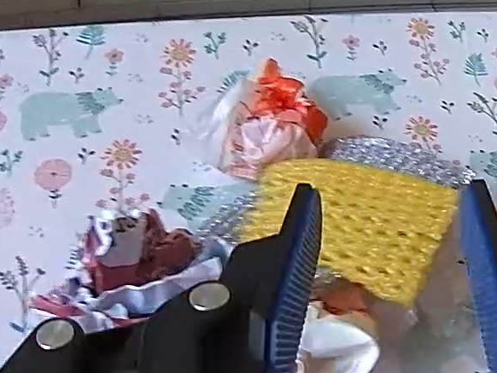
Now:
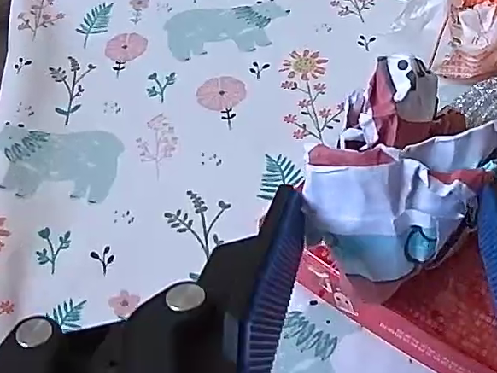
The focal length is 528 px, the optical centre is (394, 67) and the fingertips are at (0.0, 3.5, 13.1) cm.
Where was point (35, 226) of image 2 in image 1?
out of view
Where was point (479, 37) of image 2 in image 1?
[257, 149]
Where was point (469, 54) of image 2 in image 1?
[249, 162]
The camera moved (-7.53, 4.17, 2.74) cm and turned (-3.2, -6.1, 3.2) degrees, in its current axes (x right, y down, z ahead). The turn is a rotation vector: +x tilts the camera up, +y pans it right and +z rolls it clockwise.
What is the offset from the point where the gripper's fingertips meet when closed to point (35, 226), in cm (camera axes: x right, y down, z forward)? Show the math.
Match in image 1: out of view, so can't triangulate
Estimated depth ≈ 16.2 cm
Right of the camera ≈ -13.8 cm
Down from the camera ≈ 6.1 cm
From the fingertips = (right, down, depth) - fingertips = (-13.8, 6.1, 16.2) - (0.0, 3.5, 13.1) = (-13.8, 2.6, 3.1) cm
If I closed now, would that point be between the fingertips? no
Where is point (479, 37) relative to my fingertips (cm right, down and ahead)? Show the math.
Match in image 1: (257, 149)
Lens distortion: small
Corrected for the turn = (257, 149) rotated by (3.2, 6.1, -3.2) degrees = (320, 123)
Shift in x = 320 - 479 = -159 px
Pixels from centre = 320 - 394 = -74 px
Depth = (focal length * move right - pixels from centre * move ahead) / shift = (528 * (-7.53) - (-74) * 2.74) / (-159) = (-3975.84 - (-202.76)) / (-159) = -3773.08 / (-159) = 23.7 cm
Right of the camera = (x - centre x) * depth / focal length = (479 - 394) * 23.7 / 528 = 3.8 cm
Down from the camera = (y - centre y) * depth / focal length = (37 - 67) * 23.7 / 528 = -1.3 cm
From the fingertips = (right, down, depth) - fingertips = (3.8, -1.3, 23.7) - (0.0, 3.5, 13.1) = (3.8, -4.8, 10.6) cm
If I closed now, would that point be between the fingertips? no
